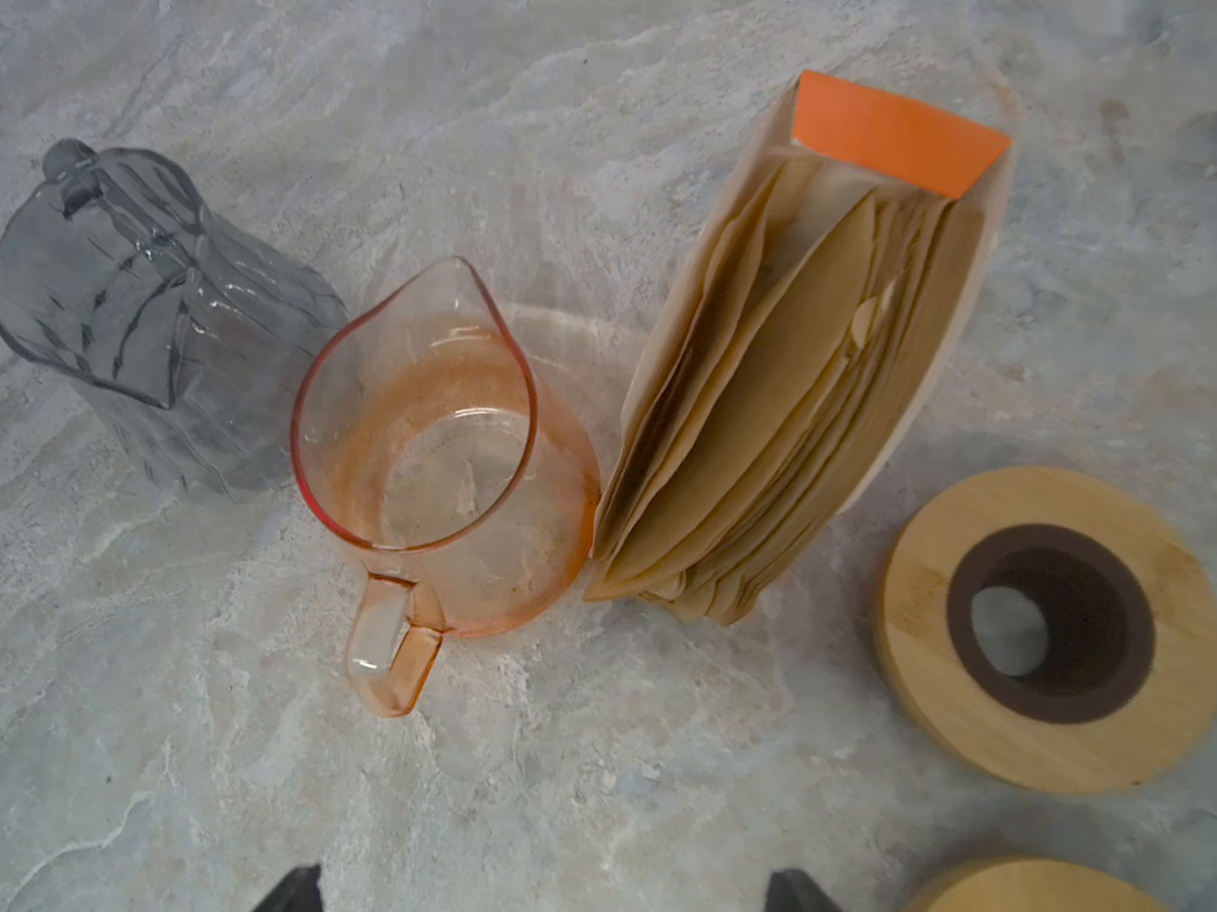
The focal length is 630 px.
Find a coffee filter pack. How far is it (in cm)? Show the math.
Pixel: (792, 388)
Edge pixels: (669, 300), (908, 424)
Span in pixels = √((908 - 669)² + (424 - 300)²) = 269 px
Physical span ≈ 7.0 cm
Depth = focal length × physical span / span in pixels = 630 × 7.0 / 269 = 16.4 cm
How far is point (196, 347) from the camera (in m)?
0.21
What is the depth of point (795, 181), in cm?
16.6
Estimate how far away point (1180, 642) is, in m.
0.20
